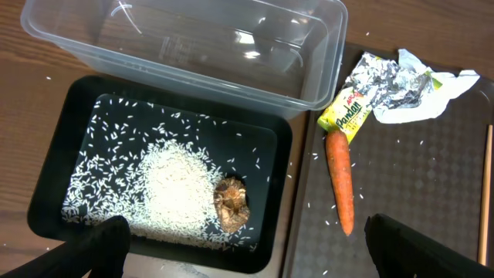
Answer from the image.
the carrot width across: 0.9 inches
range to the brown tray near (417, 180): 13.9 inches
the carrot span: 5.2 inches
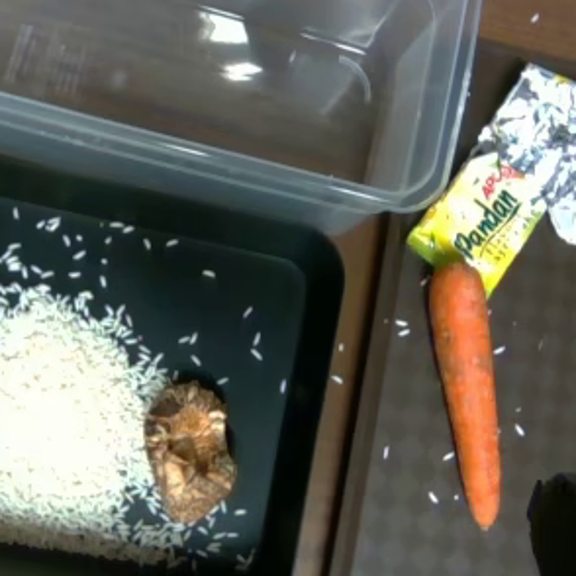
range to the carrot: 12.6 inches
